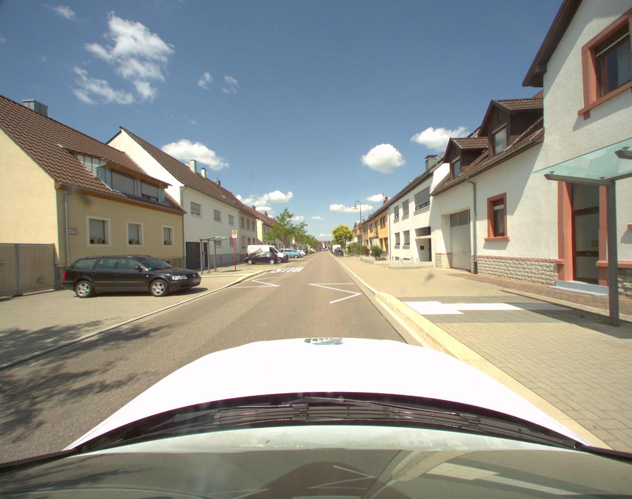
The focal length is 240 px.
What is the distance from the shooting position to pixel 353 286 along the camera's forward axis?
9646 millimetres

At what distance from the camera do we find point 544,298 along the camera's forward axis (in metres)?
6.20

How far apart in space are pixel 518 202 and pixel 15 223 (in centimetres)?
2143

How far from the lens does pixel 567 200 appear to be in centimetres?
728

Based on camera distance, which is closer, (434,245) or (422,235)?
(434,245)

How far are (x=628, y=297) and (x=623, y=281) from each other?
40 cm

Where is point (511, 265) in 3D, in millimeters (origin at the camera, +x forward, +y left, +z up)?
(9440, -7630, -676)

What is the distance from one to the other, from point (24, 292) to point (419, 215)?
2259 centimetres

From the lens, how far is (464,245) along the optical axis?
13694mm

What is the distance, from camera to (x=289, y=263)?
3033 centimetres

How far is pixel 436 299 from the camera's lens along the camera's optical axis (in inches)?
247

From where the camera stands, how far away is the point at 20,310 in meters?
6.87

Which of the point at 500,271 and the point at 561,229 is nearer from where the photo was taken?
the point at 561,229

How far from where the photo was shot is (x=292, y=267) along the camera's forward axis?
72.9 feet

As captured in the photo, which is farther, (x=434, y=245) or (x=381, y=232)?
(x=381, y=232)

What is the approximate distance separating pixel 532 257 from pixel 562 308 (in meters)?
3.98

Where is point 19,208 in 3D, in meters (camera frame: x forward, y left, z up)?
(10.73, 13.66, 1.77)

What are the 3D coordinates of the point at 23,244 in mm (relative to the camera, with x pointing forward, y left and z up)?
(10731, 13491, 181)

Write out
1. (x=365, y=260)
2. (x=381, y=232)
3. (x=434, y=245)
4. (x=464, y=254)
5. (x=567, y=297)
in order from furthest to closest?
(x=381, y=232) → (x=365, y=260) → (x=434, y=245) → (x=464, y=254) → (x=567, y=297)

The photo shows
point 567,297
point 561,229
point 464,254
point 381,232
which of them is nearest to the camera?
point 567,297

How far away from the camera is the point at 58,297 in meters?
8.97

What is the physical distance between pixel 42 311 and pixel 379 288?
10.1 meters

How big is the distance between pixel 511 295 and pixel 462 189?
8.08 m
